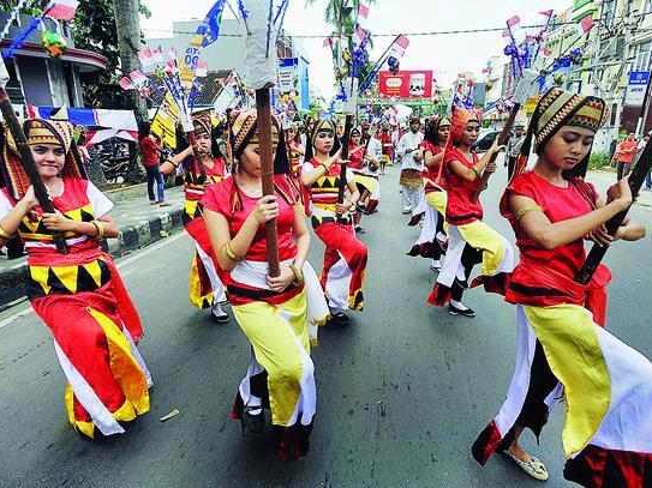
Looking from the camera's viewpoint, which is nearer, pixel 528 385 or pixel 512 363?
pixel 528 385

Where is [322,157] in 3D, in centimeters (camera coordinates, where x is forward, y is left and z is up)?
(384, 4, 82)

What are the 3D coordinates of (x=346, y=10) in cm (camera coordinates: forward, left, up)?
(353, -17, 202)

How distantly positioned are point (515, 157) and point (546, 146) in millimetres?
400

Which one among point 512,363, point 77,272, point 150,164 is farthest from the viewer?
point 150,164

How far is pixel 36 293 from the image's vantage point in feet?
7.44

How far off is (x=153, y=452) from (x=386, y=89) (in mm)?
29825

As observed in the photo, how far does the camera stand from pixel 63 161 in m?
2.26

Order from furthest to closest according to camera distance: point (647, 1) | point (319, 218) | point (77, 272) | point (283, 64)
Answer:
point (647, 1) > point (283, 64) > point (319, 218) > point (77, 272)

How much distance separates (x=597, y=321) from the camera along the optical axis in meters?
2.02

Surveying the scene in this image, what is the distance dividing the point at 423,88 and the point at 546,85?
98.8ft

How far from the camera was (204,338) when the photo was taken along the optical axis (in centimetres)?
357

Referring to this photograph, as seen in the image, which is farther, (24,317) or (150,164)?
(150,164)

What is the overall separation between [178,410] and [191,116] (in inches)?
118

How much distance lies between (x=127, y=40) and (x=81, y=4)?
5720 millimetres

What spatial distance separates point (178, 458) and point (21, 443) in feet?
3.17

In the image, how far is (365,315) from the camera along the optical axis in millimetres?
3997

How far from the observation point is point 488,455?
6.91 feet

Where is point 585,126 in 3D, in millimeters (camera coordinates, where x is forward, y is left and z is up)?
(1877, -1178, 535)

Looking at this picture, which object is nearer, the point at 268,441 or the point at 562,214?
the point at 562,214

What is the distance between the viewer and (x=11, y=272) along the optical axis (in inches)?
181

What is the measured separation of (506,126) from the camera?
320 centimetres

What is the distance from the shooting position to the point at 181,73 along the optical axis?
426cm
